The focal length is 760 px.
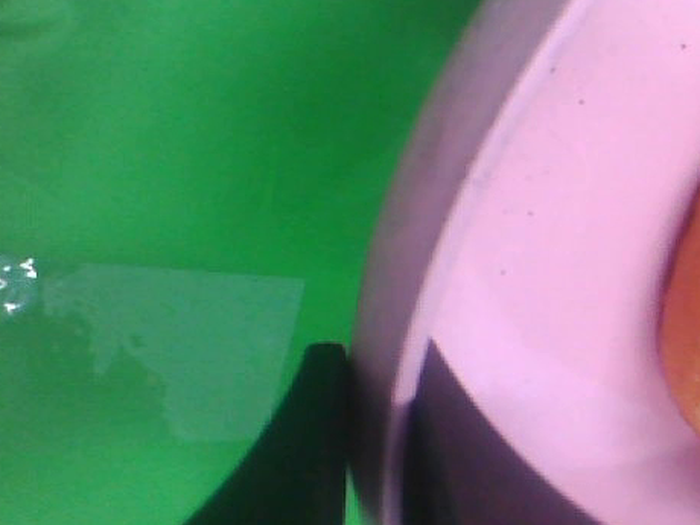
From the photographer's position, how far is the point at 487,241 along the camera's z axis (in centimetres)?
12.1

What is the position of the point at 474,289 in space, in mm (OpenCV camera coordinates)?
(20, 4, 123)

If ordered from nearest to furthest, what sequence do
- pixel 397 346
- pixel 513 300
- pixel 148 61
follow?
pixel 397 346
pixel 513 300
pixel 148 61

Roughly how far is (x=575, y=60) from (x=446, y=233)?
47 mm

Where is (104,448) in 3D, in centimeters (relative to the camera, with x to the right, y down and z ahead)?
(-7.3, 5.5, 23.5)

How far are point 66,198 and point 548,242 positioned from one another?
12.7 centimetres

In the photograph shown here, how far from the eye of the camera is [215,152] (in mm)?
213

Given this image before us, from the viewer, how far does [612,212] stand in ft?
0.44

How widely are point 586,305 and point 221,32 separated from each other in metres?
0.12

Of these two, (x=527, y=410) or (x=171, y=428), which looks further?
(x=171, y=428)

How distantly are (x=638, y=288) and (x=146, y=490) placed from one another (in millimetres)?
171

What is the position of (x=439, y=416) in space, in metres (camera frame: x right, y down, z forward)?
(0.011, 0.019, 0.095)

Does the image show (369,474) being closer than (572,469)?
Yes

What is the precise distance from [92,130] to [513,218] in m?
0.12

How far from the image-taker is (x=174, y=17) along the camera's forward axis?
7.51 inches

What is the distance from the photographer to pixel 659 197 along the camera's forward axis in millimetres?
139

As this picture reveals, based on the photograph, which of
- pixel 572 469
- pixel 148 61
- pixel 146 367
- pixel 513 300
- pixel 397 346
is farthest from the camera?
pixel 146 367

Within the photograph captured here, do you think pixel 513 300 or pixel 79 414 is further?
pixel 79 414

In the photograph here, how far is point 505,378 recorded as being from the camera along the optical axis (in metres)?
0.14

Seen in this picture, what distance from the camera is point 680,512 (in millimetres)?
169

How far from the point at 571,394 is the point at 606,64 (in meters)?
0.06

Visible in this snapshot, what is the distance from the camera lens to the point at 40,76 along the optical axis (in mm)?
180

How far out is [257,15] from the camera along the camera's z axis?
203 mm
